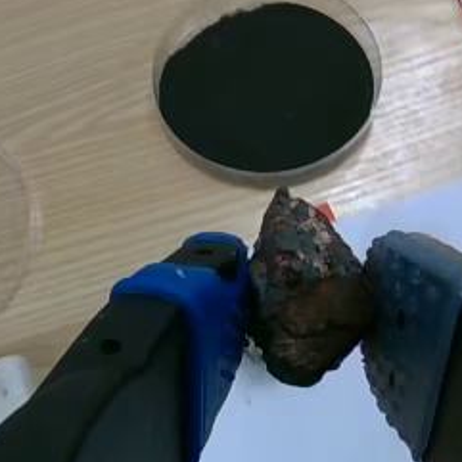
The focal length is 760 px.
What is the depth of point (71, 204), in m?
0.29
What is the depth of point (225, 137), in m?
0.29
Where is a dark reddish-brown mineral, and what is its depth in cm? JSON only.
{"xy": [315, 305], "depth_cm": 13.8}
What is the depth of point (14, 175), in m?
0.29
